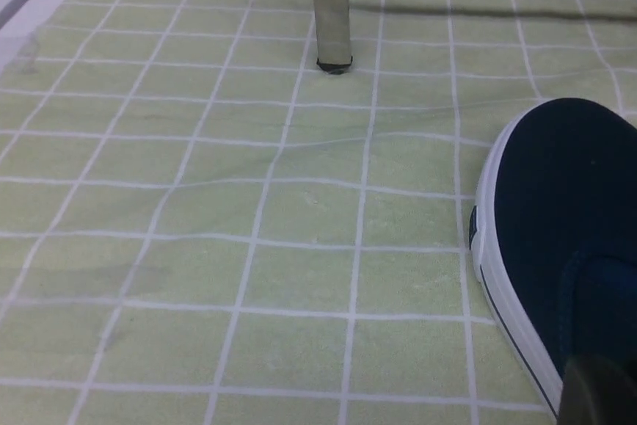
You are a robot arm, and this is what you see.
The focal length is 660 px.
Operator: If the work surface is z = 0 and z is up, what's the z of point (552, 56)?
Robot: 0.0 centimeters.
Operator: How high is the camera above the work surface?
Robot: 21.5 centimeters.
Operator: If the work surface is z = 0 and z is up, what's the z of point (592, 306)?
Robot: 4.7 centimeters.
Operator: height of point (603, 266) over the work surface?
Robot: 5.3 centimeters.
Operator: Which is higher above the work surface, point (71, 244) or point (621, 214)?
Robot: Point (621, 214).
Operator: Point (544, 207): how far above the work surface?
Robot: 4.1 centimeters.
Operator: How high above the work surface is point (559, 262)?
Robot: 4.2 centimeters.
